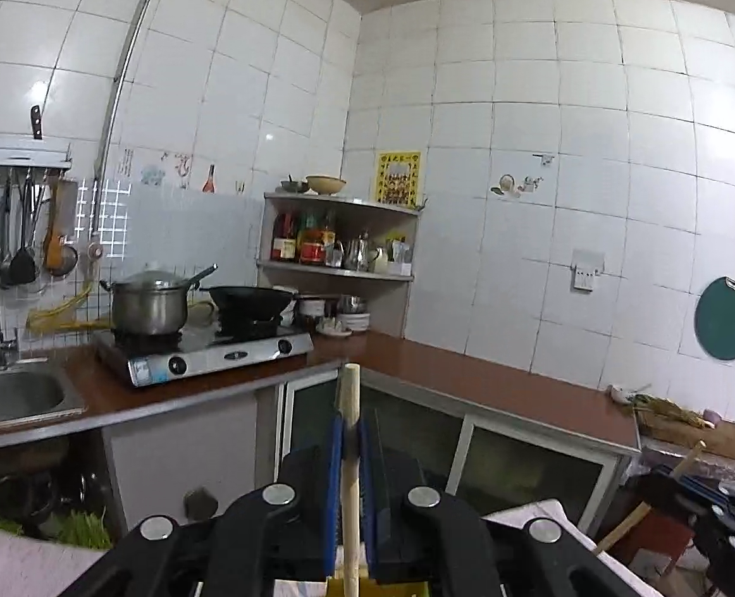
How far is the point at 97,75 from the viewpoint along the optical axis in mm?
969

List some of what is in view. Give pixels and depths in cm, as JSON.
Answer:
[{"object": "reddish-brown counter", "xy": [508, 384], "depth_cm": 139.8}, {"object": "pale cream chopstick", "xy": [350, 529], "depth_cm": 10.3}]

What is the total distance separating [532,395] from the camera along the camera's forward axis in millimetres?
1295

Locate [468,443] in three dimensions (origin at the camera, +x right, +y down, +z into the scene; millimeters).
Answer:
(335, 467, 1182)

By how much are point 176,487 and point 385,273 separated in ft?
4.227

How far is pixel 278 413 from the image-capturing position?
122.5 centimetres

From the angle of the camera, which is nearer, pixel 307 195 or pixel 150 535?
pixel 150 535

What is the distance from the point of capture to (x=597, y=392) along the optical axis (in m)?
1.393

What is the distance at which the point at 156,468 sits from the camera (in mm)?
897

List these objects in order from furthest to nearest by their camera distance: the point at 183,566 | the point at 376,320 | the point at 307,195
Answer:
the point at 376,320
the point at 307,195
the point at 183,566

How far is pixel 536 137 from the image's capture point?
155.8cm

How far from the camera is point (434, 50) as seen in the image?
1804mm

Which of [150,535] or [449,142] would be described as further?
[449,142]

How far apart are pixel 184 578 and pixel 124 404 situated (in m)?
0.937

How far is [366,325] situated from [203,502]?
3.934 feet

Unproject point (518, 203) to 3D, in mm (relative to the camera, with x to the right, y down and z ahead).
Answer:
(682, -435, 1630)

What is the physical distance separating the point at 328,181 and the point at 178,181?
2.135ft

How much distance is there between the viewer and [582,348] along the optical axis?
1482 mm
